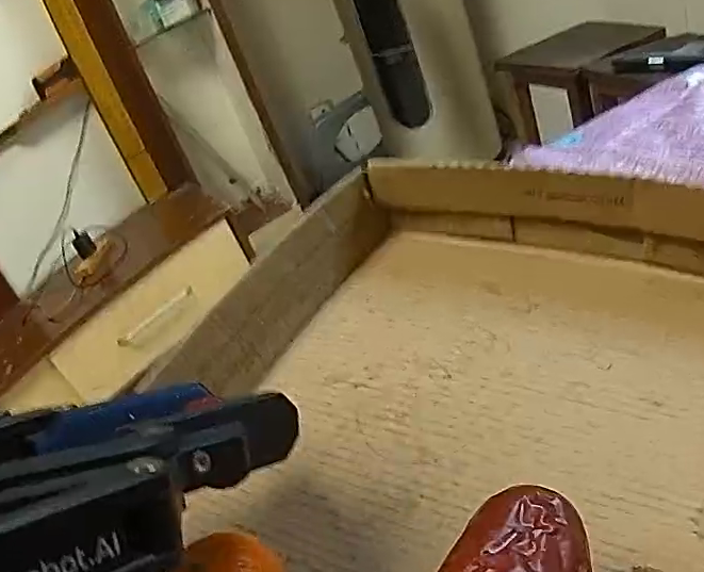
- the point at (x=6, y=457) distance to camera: 157 mm.
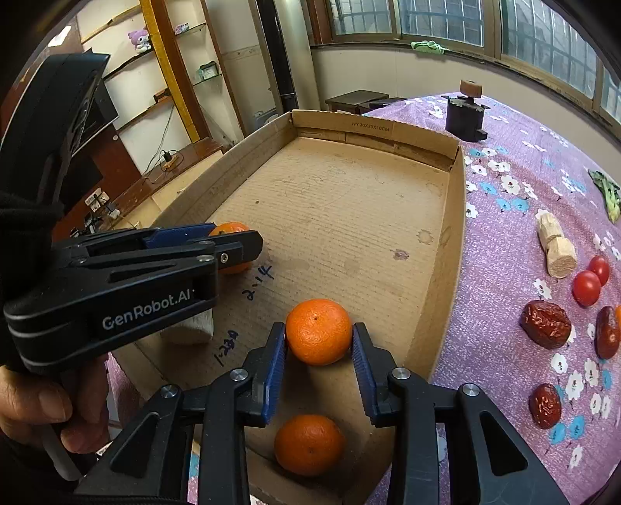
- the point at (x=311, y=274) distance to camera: 156 mm.
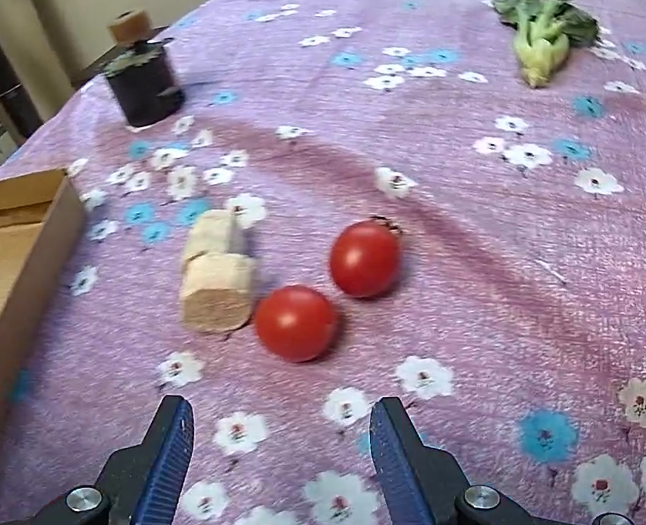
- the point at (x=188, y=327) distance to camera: 210 mm.
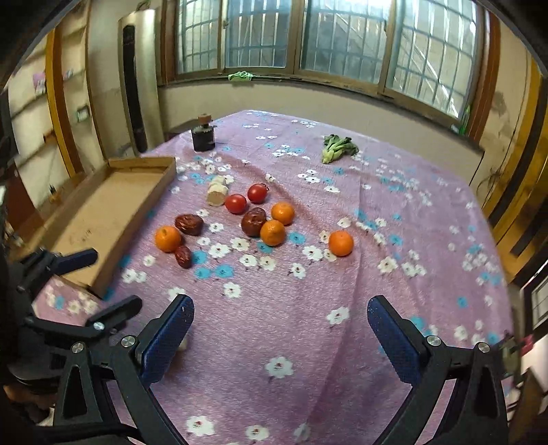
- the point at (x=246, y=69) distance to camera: 1263 mm.
